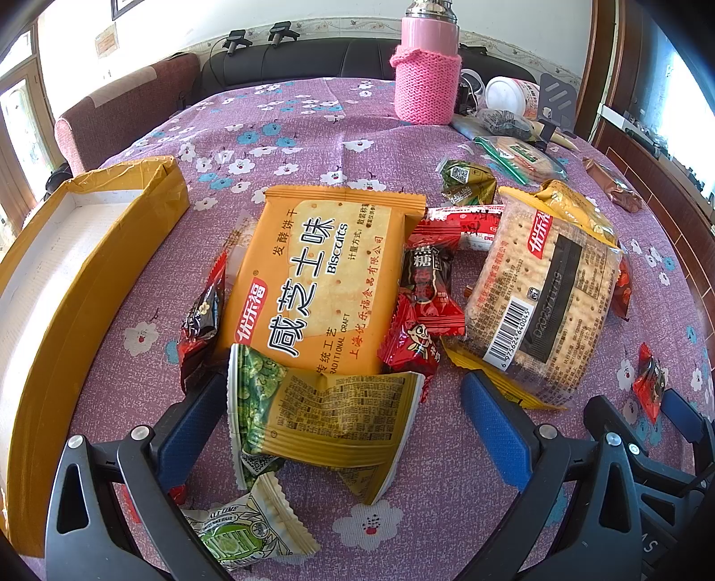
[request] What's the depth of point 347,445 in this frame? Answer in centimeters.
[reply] 7.4 centimeters.
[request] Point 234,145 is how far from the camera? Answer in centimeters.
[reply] 23.5 centimeters.
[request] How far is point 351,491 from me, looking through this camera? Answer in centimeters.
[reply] 8.6 centimeters.
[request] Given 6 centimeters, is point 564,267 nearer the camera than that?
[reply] No.
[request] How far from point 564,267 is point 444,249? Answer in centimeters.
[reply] 6.2 centimeters.
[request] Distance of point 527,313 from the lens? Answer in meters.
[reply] 0.099 meters.
